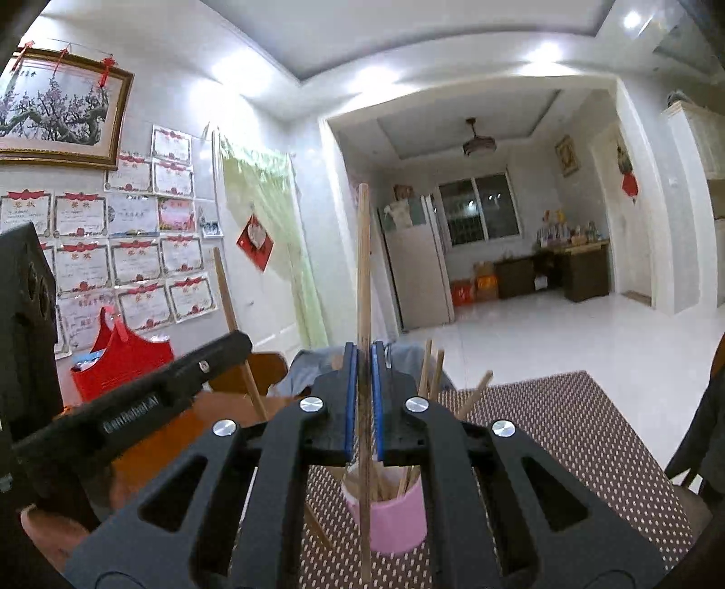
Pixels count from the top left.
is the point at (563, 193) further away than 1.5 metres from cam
Yes

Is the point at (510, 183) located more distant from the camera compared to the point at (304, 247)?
Yes

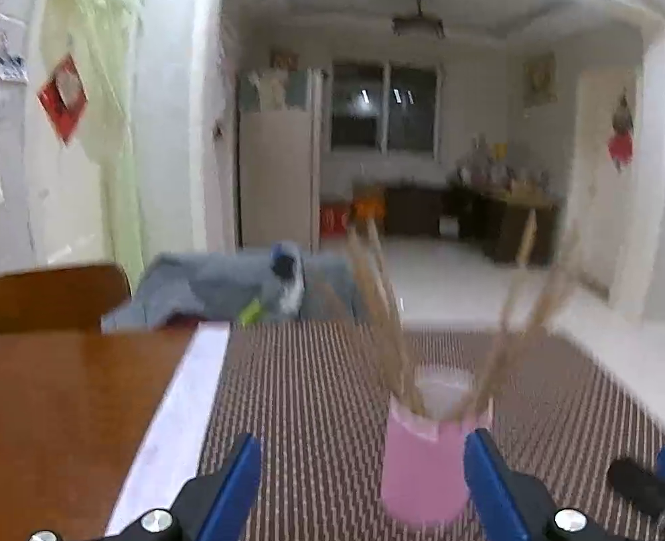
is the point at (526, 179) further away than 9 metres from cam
No

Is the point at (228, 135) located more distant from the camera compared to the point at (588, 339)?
Yes

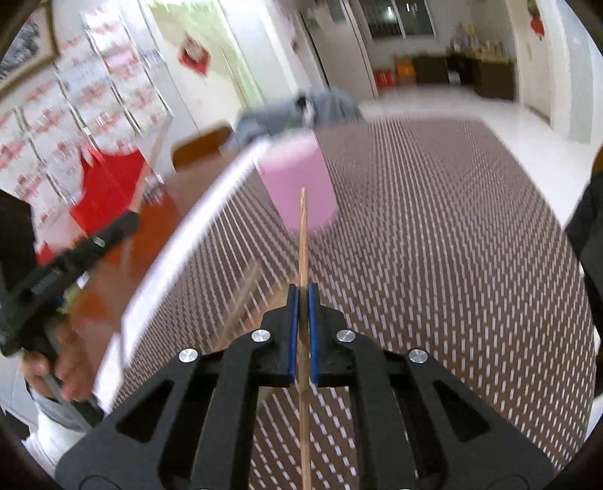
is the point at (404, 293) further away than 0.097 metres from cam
Yes

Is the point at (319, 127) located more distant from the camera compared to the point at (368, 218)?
Yes

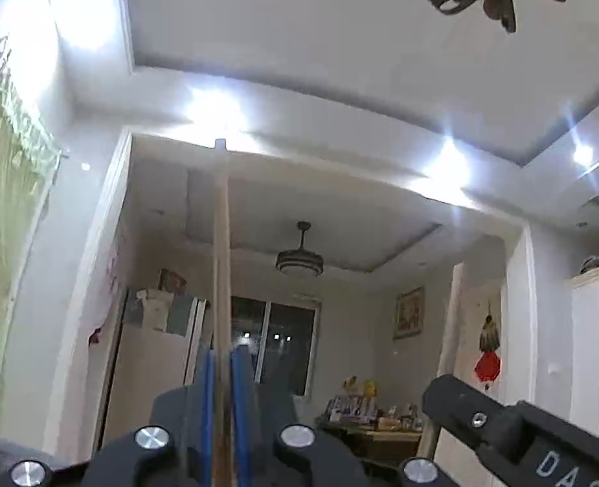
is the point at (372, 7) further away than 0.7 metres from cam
Yes

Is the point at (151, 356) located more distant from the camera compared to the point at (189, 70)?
Yes

